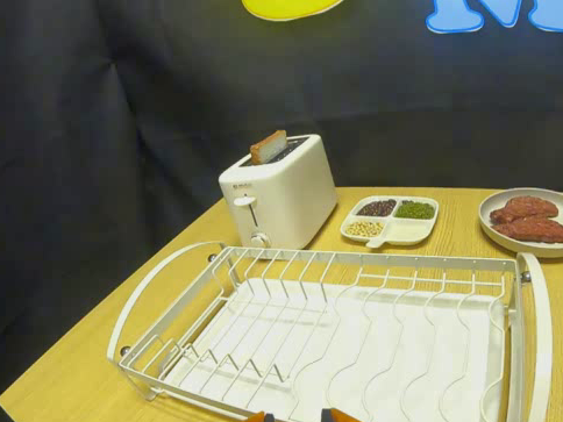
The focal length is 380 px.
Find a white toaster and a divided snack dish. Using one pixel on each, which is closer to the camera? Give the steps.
White toaster: pixel (278, 191), depth ≈ 55.5 cm
Divided snack dish: pixel (391, 221), depth ≈ 62.8 cm
Compare the depths: 55.5 < 62.8
Closer: white toaster
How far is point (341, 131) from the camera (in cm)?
75.8
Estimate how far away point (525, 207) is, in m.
0.56
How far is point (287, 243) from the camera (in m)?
0.61
